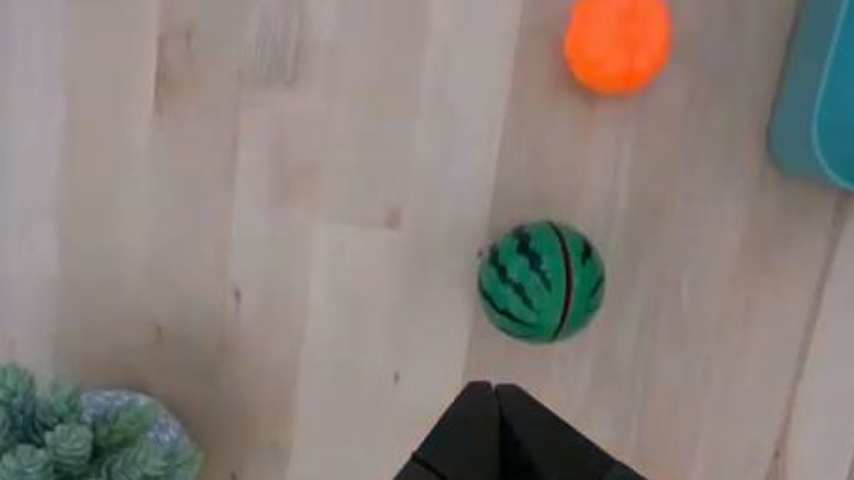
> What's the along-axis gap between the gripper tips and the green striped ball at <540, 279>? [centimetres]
17.1 cm along the approach axis.
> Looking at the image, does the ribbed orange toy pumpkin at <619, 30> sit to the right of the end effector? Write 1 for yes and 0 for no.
1
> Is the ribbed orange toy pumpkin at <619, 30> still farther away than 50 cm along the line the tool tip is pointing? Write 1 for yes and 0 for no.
0
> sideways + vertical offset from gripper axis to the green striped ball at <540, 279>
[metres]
The in-plane displacement from the gripper axis to the green striped ball at <540, 279> amounts to 0.034 m to the right and 0.026 m down.
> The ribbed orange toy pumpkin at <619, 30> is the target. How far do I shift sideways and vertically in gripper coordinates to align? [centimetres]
It's 7.1 cm to the right and 8.2 cm up in the gripper's frame.
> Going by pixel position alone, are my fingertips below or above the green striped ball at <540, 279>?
The fingertips appear below the green striped ball at <540, 279> in the image.
